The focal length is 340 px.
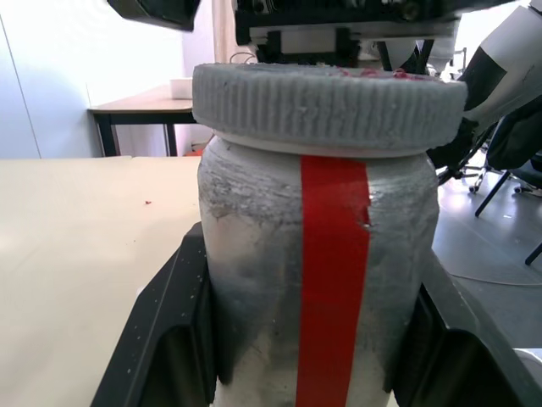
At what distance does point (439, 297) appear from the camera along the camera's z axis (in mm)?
62

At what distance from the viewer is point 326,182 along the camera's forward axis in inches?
2.20

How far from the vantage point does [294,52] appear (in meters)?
0.12

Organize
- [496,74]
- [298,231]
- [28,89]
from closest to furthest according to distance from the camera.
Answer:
1. [298,231]
2. [496,74]
3. [28,89]

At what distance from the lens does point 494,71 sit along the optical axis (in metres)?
0.29

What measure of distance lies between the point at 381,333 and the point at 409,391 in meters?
0.02

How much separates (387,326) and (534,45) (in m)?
0.32

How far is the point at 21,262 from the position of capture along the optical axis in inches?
12.91

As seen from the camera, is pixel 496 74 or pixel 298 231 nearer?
pixel 298 231

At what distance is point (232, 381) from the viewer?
2.79 inches

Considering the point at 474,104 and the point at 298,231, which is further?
the point at 474,104

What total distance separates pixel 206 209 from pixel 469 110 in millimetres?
333

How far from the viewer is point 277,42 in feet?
0.38

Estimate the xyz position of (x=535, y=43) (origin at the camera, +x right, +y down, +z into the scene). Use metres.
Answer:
(0.216, -0.130, 0.267)

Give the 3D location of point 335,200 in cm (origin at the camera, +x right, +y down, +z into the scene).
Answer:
(1.1, -0.1, 5.6)

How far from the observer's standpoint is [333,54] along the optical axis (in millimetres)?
114

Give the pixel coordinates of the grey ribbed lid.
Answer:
(329, 106)

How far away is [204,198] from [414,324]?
47 millimetres

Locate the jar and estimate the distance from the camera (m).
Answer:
[254, 254], 0.057 m
